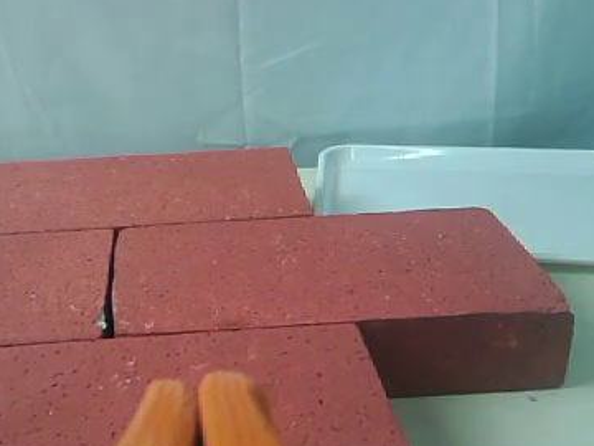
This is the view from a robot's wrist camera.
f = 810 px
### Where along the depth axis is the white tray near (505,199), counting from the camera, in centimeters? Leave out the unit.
65.9

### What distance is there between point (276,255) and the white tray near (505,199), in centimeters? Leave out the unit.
25.6

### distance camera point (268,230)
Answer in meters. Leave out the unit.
0.501

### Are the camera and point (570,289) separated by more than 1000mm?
no

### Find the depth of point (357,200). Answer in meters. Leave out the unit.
0.654

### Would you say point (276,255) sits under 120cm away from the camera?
yes

